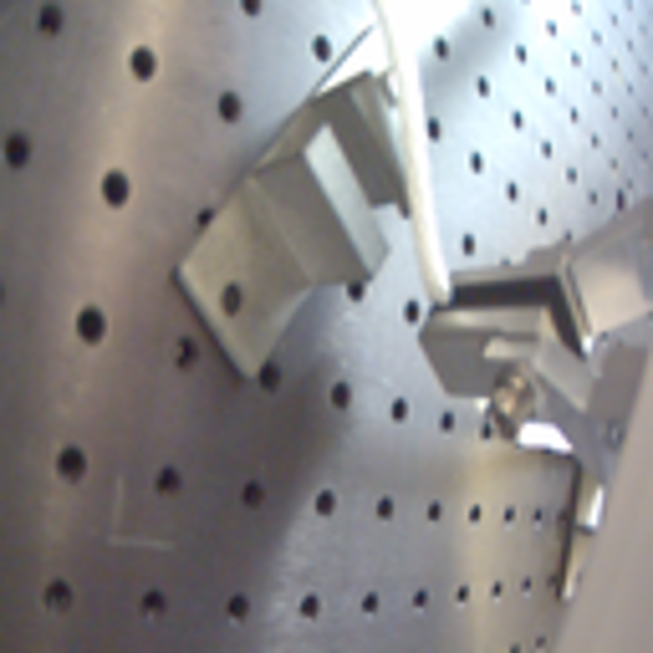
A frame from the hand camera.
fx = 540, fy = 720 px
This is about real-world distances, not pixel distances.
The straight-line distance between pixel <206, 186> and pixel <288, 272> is 2.8 cm.
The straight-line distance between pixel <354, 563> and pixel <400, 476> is 2.7 cm.
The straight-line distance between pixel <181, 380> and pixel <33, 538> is 4.7 cm.
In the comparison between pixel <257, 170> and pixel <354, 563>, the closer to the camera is pixel <257, 170>.
